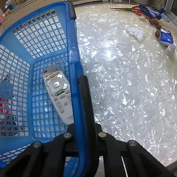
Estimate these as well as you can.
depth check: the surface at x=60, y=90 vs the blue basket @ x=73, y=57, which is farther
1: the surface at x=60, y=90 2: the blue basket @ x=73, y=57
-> 1: the surface at x=60, y=90
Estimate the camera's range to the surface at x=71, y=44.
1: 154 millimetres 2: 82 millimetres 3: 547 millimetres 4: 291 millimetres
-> 2: 82 millimetres
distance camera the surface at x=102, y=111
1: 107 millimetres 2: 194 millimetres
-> 2: 194 millimetres
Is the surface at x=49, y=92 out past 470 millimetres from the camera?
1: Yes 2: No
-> 2: No
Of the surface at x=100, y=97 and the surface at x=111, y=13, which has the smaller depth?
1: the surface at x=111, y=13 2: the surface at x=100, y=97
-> 2: the surface at x=100, y=97
